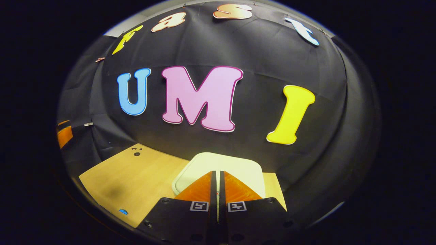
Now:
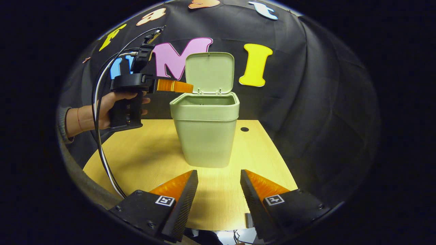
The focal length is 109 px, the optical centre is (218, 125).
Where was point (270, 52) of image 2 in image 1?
[312, 99]
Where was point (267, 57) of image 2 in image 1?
[307, 107]
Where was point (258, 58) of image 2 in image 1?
[297, 109]
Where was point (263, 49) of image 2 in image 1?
[305, 94]
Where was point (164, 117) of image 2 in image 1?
[171, 155]
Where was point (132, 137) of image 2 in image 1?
[133, 169]
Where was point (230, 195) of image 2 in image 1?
out of view
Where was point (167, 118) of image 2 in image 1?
[174, 157]
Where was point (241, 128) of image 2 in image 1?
hidden
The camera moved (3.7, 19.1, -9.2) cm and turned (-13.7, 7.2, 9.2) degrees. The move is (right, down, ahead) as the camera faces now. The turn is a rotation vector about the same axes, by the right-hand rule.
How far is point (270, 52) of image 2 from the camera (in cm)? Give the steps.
In image 1: (312, 99)
Lens distortion: too large to triangulate
Depth by eye ~ 40.3 cm
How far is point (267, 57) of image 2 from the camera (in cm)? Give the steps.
In image 1: (307, 107)
Lens distortion: too large to triangulate
Depth by eye ~ 43.2 cm
